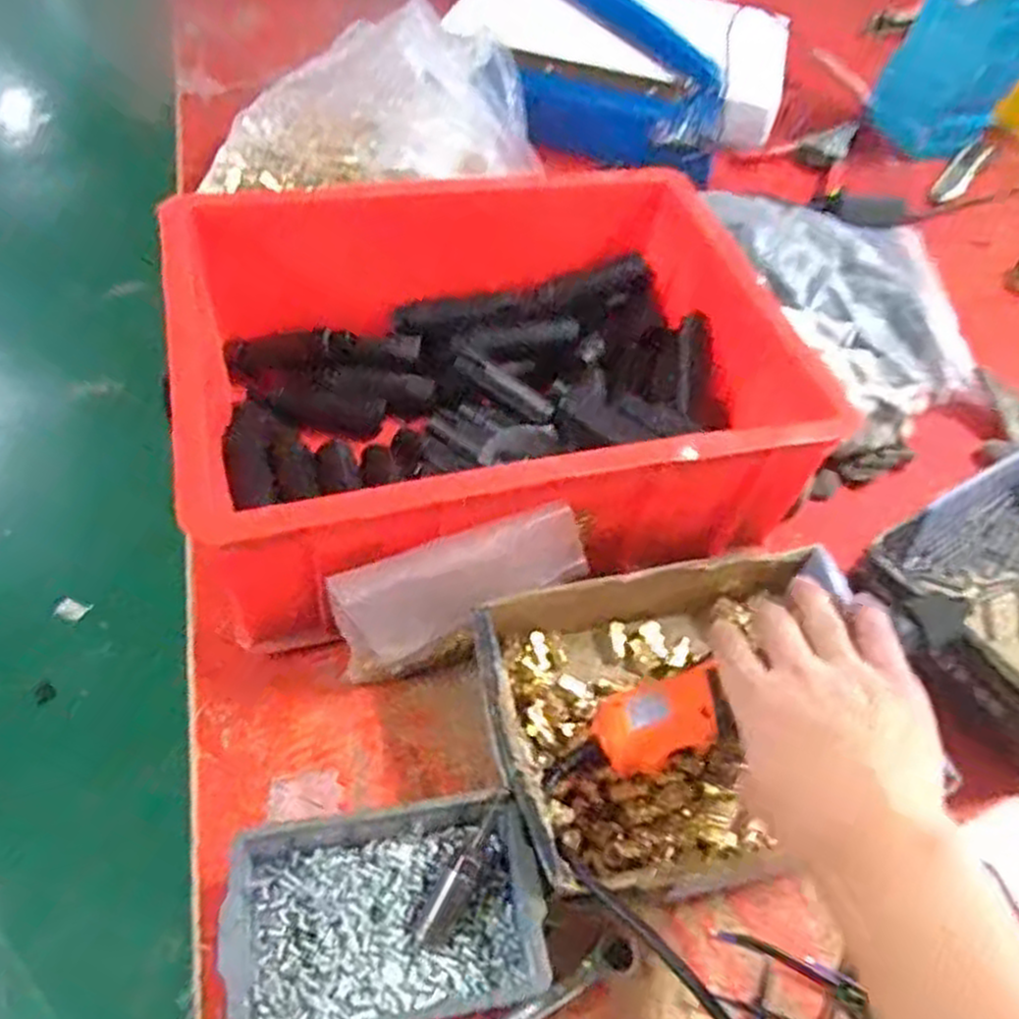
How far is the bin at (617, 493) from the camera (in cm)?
56.7
